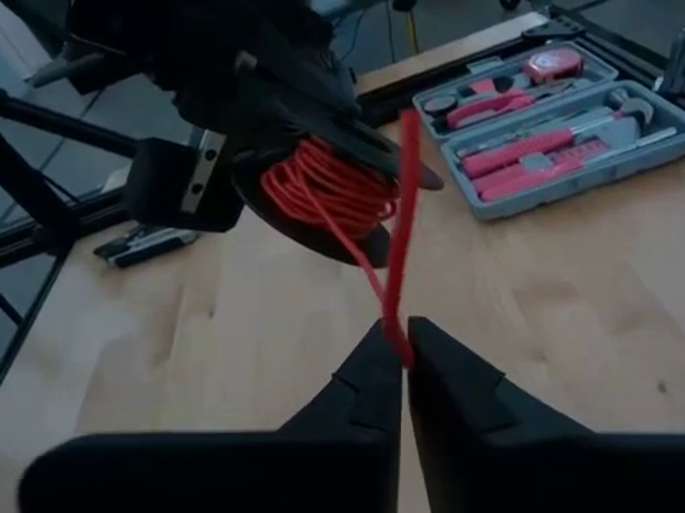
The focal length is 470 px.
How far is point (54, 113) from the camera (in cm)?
54.9
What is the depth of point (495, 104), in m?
0.52
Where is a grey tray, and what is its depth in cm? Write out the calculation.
Pixel: (620, 166)
Endpoints: (457, 183), (679, 108)
Size in pixels = √((679 - 457)² + (183 - 108)²) = 234 px
Physical size ≈ 20.2 cm
Distance = focal length × physical size / size in pixels = 470 × 20.2 / 234 = 40.6 cm
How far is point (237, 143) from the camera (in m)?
0.24
